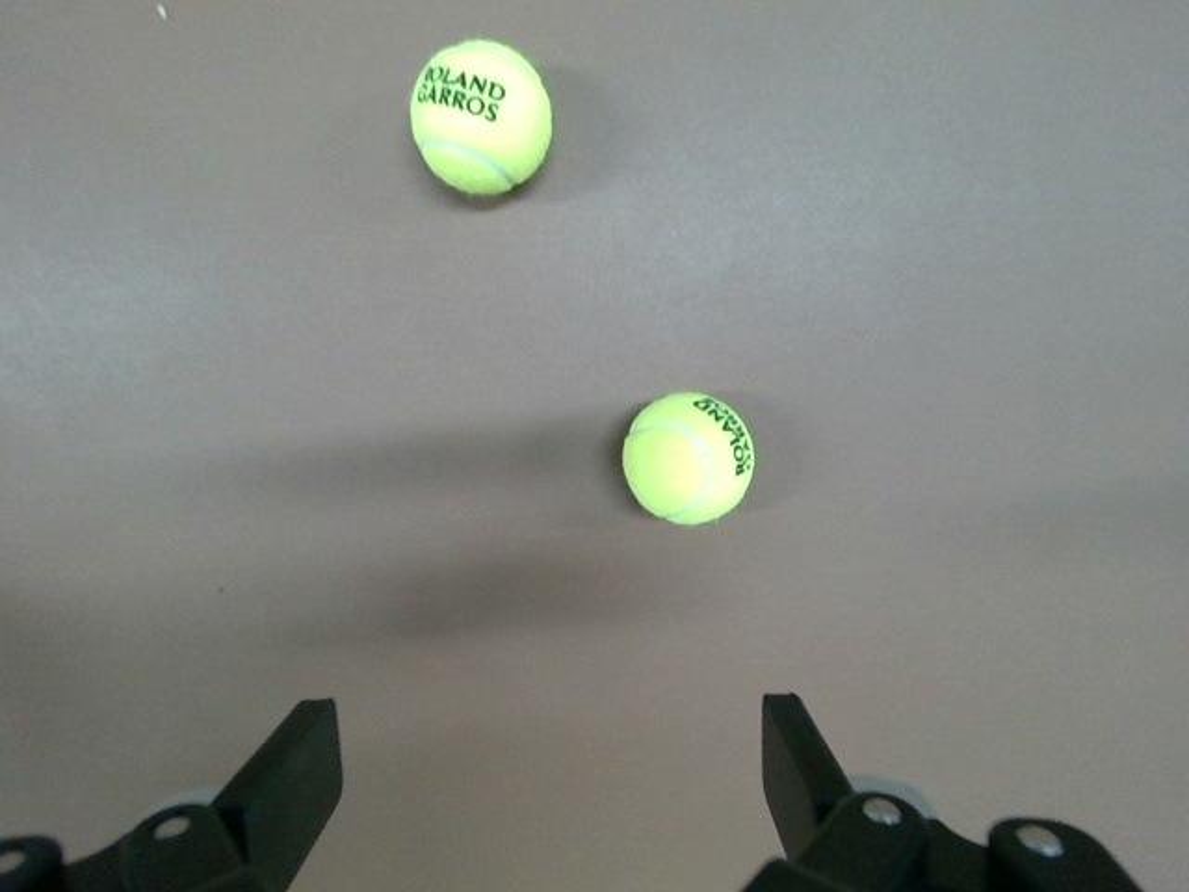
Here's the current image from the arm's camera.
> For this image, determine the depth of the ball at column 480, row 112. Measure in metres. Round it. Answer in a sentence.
The camera is separated from the ball at column 480, row 112 by 0.32 metres.
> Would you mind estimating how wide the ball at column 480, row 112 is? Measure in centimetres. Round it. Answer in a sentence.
The ball at column 480, row 112 measures 6 centimetres across.
